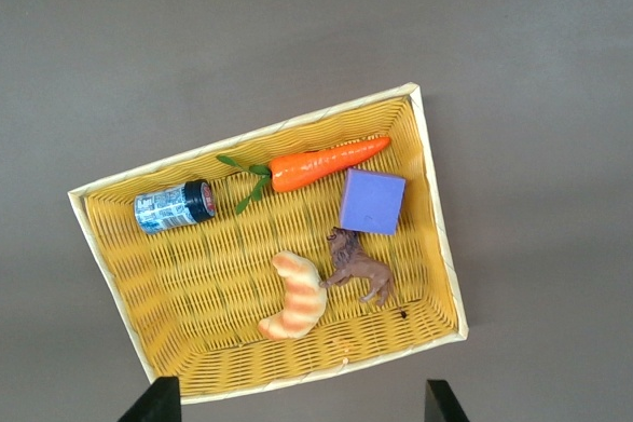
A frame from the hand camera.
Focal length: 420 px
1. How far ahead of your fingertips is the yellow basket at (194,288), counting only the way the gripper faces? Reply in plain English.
The yellow basket at (194,288): 36.6 centimetres.
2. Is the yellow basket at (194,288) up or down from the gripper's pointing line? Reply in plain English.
Shift down.
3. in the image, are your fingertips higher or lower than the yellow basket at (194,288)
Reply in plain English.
In the image, the fingertips appear lower than the yellow basket at (194,288).
